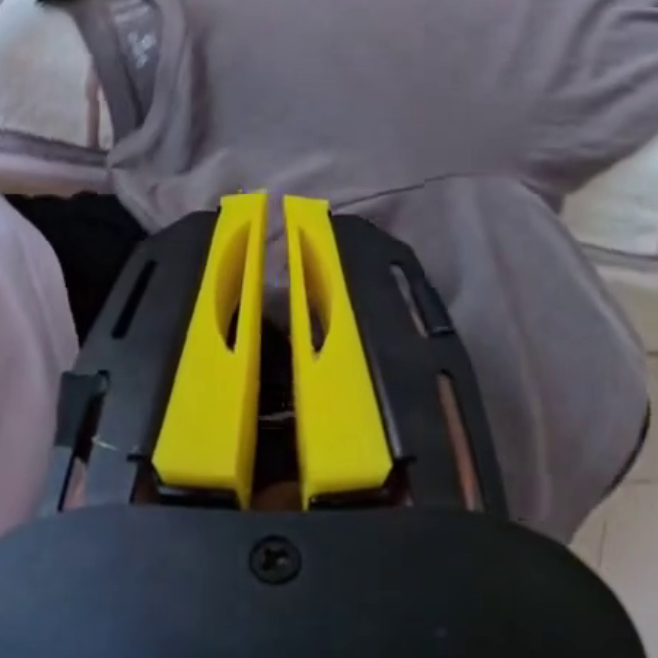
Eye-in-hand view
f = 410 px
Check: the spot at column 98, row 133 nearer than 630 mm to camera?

yes

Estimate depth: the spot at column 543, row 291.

about 255 mm

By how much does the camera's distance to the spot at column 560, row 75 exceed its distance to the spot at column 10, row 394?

about 126 mm

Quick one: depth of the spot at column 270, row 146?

about 293 mm

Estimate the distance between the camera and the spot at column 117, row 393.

about 68 mm

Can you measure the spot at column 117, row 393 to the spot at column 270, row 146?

about 272 mm

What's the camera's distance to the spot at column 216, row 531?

about 52 mm

